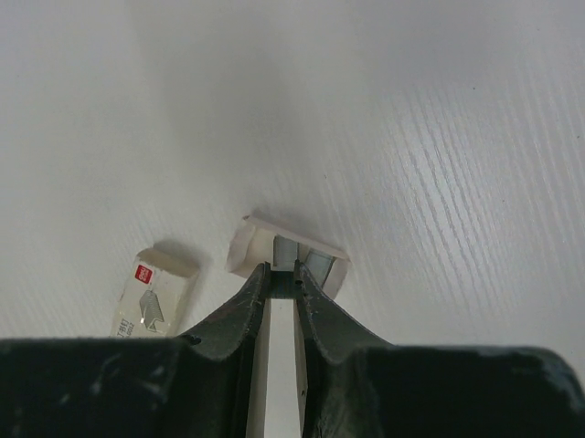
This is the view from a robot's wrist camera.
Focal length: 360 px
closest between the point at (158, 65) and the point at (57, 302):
the point at (158, 65)
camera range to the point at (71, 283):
8.3 inches
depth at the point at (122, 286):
8.1 inches
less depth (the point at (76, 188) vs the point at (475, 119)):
the point at (475, 119)
